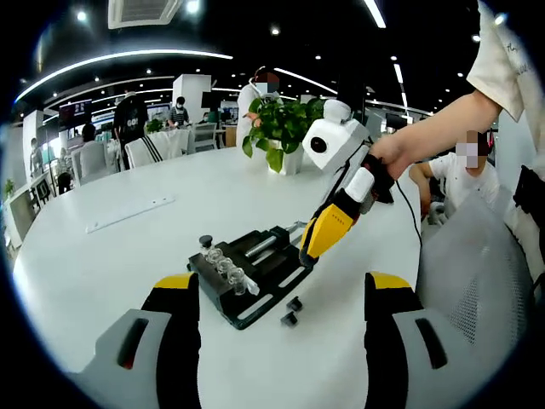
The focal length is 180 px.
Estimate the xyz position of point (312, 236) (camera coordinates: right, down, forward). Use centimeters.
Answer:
(2.9, 3.1, 15.0)

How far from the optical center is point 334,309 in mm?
190

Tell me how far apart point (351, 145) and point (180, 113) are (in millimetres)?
3122

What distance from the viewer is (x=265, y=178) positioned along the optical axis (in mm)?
620

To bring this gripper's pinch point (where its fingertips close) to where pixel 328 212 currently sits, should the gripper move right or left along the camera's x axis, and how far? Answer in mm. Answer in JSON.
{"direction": "right", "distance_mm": 38}

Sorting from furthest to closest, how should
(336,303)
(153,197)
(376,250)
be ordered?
(153,197)
(376,250)
(336,303)

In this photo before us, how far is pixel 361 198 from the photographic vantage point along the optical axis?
15.5 centimetres

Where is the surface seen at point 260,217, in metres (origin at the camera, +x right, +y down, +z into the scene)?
(-0.042, 0.038, 0.392)

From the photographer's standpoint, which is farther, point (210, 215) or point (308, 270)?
point (210, 215)

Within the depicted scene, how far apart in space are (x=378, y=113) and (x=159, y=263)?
571.6 cm

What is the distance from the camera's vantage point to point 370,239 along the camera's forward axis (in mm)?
330

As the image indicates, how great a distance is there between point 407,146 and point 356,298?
0.728ft

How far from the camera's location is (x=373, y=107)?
429.5cm

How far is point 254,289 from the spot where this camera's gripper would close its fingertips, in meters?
0.083

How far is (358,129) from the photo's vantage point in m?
0.192

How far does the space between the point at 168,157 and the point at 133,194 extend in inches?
18.81

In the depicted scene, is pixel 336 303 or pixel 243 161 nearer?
pixel 336 303

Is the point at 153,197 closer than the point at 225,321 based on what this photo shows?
No

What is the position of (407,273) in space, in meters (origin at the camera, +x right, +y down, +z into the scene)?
(0.221, 0.127, 0.232)

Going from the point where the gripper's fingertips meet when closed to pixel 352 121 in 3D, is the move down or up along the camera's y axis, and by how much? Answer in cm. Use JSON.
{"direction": "up", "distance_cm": 15.9}

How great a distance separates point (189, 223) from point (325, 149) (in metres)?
0.308

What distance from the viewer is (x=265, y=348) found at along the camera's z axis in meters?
0.141

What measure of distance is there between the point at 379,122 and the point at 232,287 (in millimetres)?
5209

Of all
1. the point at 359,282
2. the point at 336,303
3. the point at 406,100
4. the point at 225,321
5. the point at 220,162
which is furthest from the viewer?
the point at 406,100

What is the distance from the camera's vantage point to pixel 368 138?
0.205 metres

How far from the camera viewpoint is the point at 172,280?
3.43 inches

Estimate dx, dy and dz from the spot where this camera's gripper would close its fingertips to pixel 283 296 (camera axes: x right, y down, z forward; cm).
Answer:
(0.2, 6.5, 9.3)
